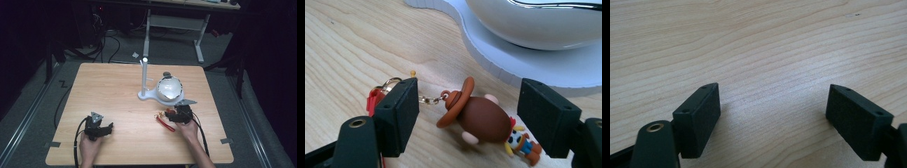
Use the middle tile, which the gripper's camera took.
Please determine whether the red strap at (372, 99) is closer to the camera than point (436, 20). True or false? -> True.
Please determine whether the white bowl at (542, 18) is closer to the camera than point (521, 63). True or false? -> True.
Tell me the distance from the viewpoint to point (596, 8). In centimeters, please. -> About 7.8 cm.
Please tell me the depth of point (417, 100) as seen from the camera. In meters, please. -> About 0.096 m.
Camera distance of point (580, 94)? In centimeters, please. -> About 13.0 cm.
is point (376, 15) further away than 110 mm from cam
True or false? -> True.
